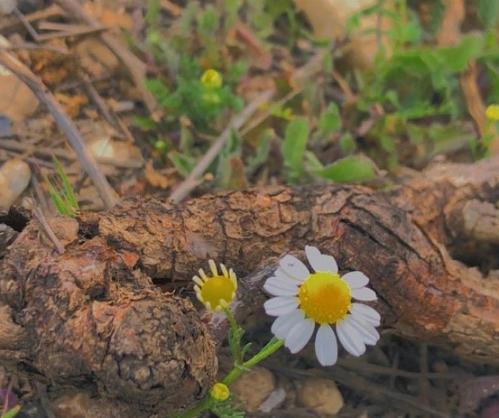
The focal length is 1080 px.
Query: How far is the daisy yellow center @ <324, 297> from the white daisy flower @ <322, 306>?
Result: Roughly 0.2 centimetres
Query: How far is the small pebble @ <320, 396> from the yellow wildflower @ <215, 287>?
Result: Roughly 5.3 centimetres
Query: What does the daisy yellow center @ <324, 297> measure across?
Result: Roughly 1.0 centimetres
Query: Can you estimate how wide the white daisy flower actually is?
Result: Roughly 2.4 centimetres
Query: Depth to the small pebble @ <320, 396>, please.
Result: Roughly 24.8 centimetres
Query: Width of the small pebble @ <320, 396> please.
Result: Roughly 0.8 centimetres
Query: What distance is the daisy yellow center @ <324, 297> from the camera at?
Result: Roughly 21.0 centimetres
